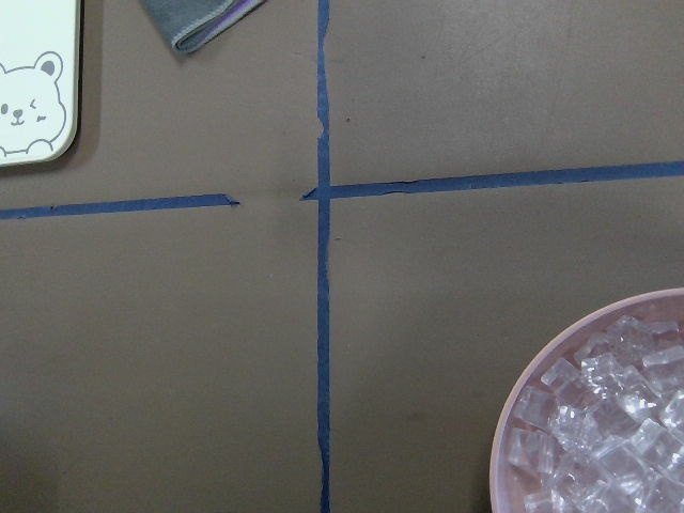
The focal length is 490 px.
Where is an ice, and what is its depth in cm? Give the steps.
Pixel: (535, 406)
Edges: (528, 422), (542, 391)
Apparent size = sqrt((542 - 528)^2 + (422 - 391)^2) = 34 px
Real size ≈ 2.1 cm
Distance from the camera = focal length * real size / apparent size = 490 * 2.1 / 34 = 30.3 cm
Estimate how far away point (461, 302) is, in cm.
36.3
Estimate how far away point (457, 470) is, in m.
0.354
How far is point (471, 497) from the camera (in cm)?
35.0
